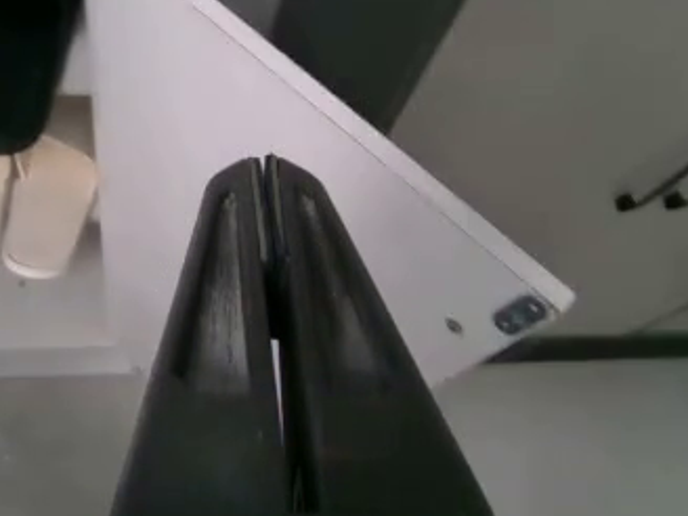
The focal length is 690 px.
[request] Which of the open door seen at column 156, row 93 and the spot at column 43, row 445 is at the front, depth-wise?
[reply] The open door seen at column 156, row 93.
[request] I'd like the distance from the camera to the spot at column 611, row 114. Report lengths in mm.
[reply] 535 mm.
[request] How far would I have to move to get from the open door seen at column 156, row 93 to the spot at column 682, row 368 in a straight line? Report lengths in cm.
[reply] 120.1 cm.
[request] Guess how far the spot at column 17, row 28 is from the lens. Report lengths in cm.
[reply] 48.4 cm.
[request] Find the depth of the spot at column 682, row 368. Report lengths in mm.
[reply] 1328 mm.
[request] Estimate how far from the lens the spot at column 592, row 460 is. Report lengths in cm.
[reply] 122.2 cm.
